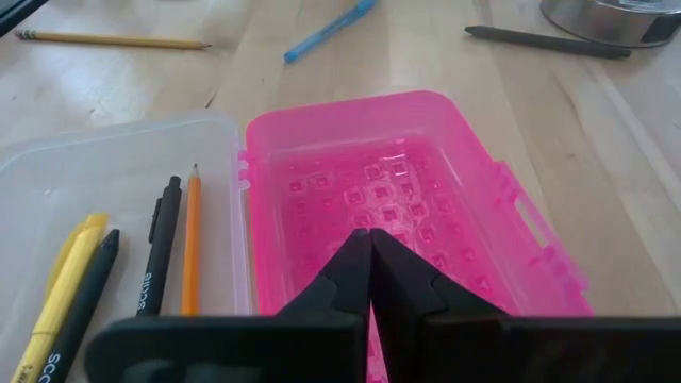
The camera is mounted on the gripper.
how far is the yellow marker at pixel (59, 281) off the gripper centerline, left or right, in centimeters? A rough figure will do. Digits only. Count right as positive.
-15

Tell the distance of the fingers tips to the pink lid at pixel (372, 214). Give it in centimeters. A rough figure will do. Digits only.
10

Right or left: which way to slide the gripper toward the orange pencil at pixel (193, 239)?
left

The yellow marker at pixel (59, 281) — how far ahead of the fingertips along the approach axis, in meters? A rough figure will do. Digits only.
0.04

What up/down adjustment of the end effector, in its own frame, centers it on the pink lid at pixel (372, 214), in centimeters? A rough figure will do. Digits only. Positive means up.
-3

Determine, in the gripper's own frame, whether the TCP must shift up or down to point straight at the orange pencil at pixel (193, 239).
down

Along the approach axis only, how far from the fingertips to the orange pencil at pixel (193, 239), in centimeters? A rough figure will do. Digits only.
7

